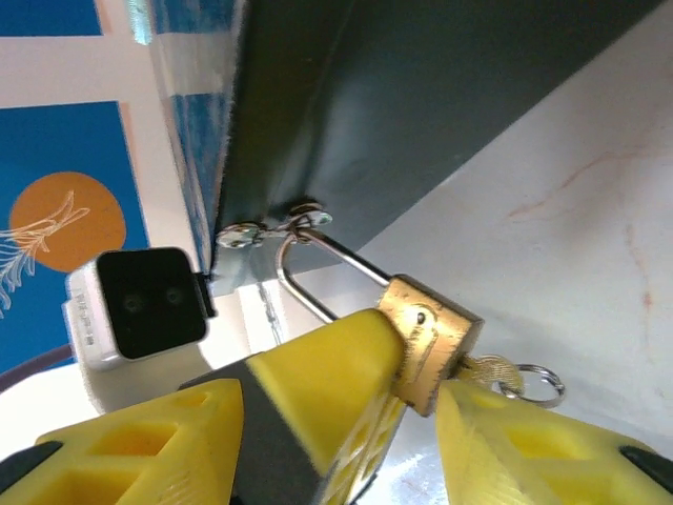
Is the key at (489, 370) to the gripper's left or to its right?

right

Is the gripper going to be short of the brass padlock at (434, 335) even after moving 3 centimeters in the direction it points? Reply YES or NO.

NO

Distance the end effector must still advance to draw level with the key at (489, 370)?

~0.011 meters

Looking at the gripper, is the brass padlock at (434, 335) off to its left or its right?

right

